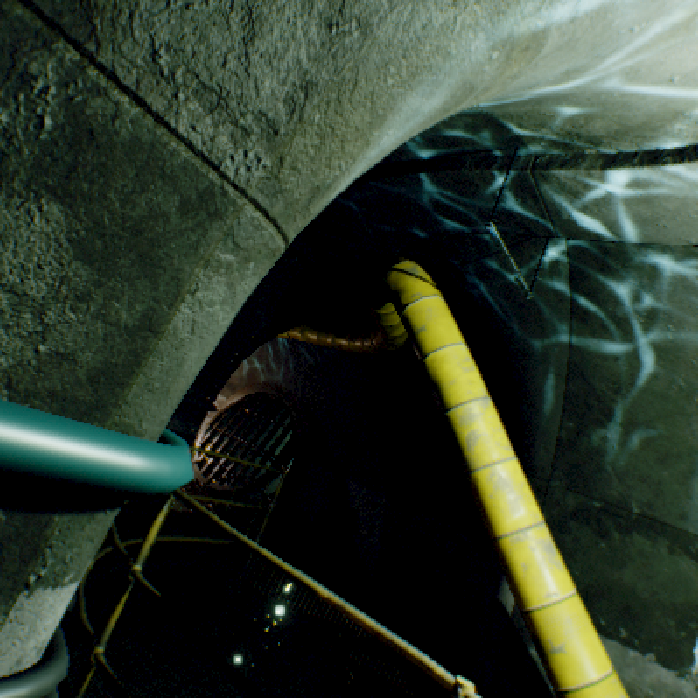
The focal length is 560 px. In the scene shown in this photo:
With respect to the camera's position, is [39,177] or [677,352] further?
[677,352]

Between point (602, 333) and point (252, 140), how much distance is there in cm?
408

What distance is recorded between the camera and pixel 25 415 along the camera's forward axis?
0.93 m

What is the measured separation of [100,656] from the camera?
10.6ft

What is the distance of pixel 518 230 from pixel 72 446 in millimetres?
3696

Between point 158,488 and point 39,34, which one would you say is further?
point 158,488

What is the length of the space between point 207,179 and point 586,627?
402cm

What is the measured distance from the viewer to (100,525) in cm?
125

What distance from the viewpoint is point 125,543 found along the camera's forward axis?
5.29 m

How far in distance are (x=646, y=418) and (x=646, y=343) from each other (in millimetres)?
652

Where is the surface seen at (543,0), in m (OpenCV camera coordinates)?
(0.49, -0.88, 1.36)

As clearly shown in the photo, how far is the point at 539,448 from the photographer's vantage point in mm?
5222

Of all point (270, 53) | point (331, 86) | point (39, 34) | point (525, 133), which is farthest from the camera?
point (525, 133)

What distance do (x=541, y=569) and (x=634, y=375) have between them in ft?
5.58

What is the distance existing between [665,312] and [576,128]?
1903mm

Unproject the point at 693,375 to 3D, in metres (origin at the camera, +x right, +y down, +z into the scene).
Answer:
(2.55, 0.18, 4.25)

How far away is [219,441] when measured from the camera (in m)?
13.3

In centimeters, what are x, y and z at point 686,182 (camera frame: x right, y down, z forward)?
(176, -88, 291)

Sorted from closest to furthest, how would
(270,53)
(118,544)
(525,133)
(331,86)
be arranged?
(270,53) < (331,86) < (525,133) < (118,544)

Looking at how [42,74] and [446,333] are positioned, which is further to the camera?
[446,333]

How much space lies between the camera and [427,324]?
473 centimetres

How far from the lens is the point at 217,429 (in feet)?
44.3

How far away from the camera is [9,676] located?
1152 millimetres
